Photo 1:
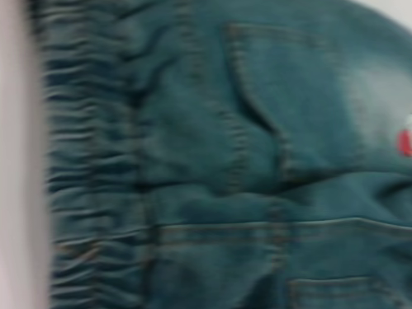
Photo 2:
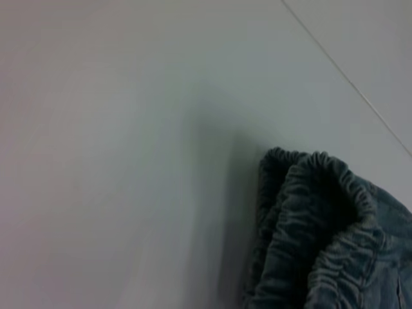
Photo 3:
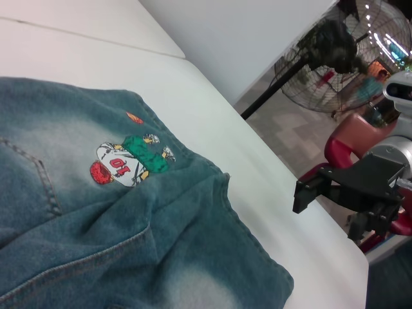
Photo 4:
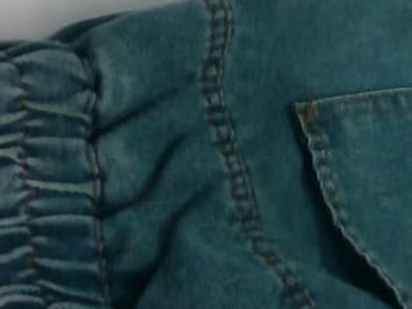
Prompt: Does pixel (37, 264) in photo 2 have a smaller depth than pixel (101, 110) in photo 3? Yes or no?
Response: Yes

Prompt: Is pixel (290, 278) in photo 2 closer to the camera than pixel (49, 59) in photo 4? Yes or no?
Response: Yes

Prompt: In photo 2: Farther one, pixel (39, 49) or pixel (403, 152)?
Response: Pixel (403, 152)

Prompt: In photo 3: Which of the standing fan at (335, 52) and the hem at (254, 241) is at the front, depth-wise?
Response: The hem

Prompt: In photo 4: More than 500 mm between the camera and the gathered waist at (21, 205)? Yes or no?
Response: No

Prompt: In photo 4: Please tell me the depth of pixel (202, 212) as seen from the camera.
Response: 247 mm

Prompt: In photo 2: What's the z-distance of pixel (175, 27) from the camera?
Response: 239 mm

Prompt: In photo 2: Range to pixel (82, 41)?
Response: 189 mm

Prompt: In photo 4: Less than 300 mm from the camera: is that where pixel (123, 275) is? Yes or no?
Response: Yes

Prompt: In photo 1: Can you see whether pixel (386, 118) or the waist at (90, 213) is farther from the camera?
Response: Pixel (386, 118)

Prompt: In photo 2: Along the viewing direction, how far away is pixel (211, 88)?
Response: 245 mm

